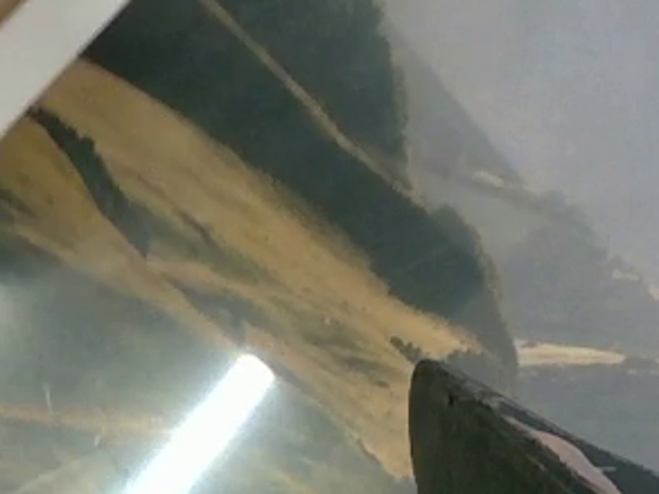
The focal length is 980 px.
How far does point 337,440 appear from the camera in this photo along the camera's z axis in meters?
0.224

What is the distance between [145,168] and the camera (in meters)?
0.177

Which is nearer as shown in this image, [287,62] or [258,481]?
[287,62]

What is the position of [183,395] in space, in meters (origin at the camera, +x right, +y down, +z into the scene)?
(-0.030, 0.031, 0.198)

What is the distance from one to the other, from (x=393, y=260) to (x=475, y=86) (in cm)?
3.9

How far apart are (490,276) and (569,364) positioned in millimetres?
40

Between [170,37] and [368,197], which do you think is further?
[368,197]

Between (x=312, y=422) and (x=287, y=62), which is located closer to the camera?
(x=287, y=62)

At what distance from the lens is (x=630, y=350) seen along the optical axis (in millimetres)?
264

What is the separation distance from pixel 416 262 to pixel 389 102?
37 mm

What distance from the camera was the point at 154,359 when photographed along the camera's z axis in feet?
0.630

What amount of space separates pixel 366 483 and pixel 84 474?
0.071 metres

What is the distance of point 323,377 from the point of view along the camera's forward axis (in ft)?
0.707

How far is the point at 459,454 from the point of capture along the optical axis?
0.426 feet

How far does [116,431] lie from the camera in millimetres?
193

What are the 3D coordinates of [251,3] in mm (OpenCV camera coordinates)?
(-15, -44, 177)

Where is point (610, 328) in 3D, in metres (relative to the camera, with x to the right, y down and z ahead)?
(0.067, 0.020, 0.257)

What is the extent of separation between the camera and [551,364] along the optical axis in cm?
25.1

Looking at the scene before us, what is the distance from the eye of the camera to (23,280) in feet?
0.565

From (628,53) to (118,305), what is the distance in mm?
125

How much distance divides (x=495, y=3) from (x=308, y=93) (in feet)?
0.145
